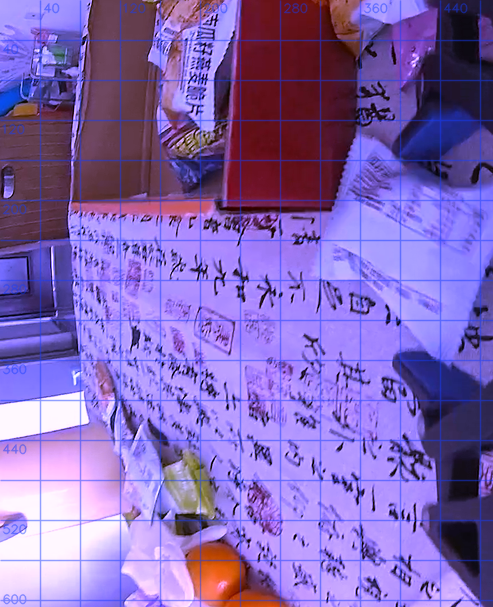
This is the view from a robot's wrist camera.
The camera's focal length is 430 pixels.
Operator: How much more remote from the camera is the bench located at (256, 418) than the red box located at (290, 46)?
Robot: 12.5 centimetres
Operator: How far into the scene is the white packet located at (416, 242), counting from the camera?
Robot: 12.1 centimetres
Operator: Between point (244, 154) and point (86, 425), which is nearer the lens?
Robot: point (244, 154)
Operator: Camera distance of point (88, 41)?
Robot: 28.3 centimetres
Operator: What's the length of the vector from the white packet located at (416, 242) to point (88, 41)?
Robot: 30.9 centimetres
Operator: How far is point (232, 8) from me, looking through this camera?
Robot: 15.7 centimetres
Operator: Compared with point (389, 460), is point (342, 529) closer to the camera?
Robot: no
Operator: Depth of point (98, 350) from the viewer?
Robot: 54.1 centimetres
